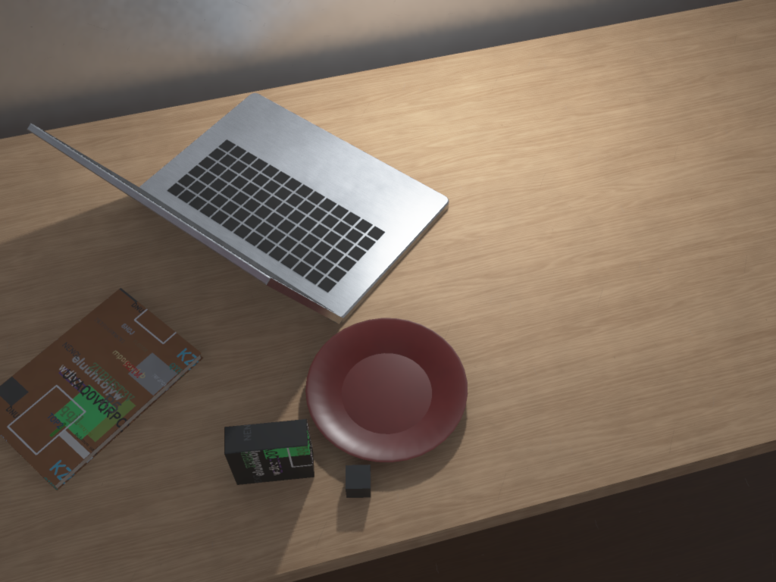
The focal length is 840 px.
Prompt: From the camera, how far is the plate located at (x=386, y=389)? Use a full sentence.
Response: The plate located at (x=386, y=389) lies at roughly 36.0 in from the camera.

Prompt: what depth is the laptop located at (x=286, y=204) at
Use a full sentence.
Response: Seen from the camera, the laptop located at (x=286, y=204) lies at a depth of 41.5 in.

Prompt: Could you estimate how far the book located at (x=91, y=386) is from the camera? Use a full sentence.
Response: From the look of it, the book located at (x=91, y=386) is 35.9 in from the camera.

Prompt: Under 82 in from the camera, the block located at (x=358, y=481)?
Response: yes

